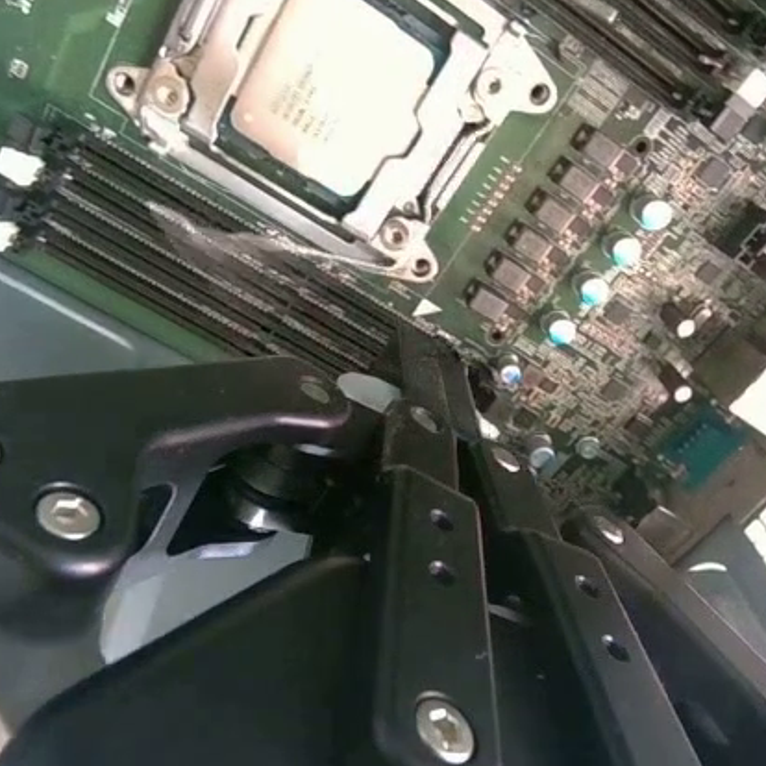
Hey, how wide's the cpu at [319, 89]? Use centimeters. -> 4.5 cm
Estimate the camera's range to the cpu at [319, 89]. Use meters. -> 0.189 m
